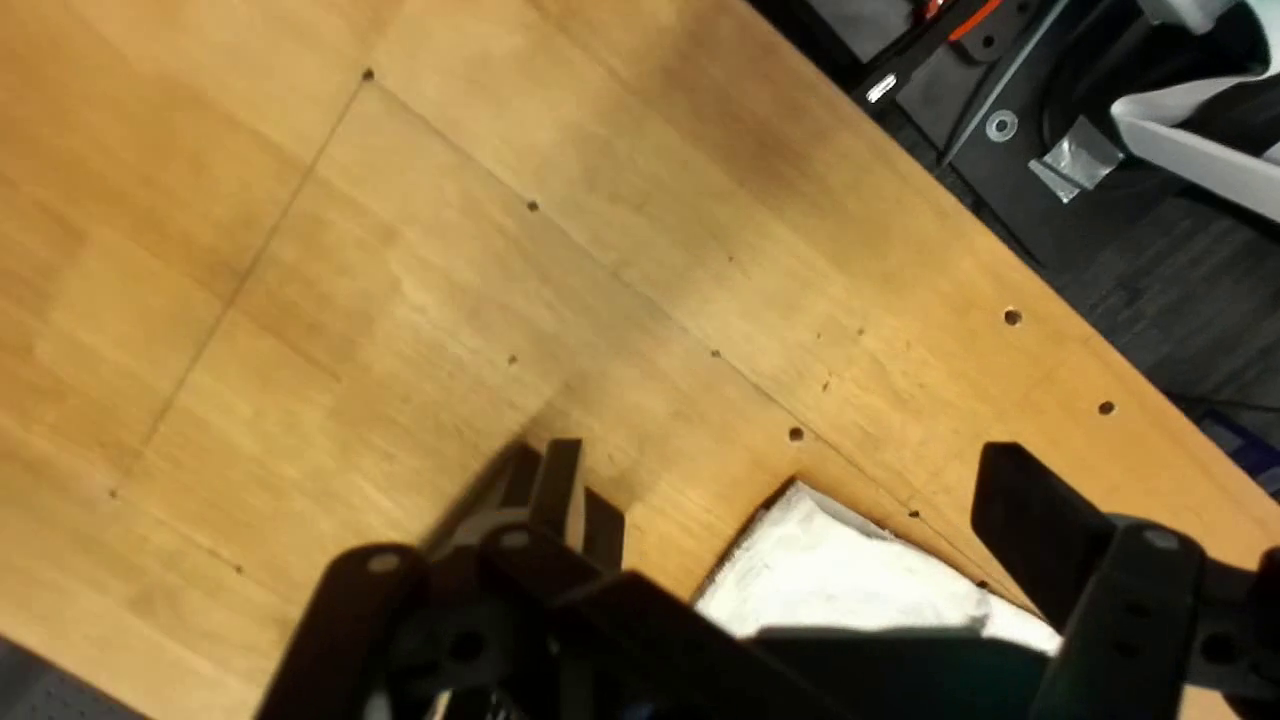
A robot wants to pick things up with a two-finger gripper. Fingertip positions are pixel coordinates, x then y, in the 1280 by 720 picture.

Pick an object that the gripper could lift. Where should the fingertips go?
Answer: [[849, 633], [933, 532]]

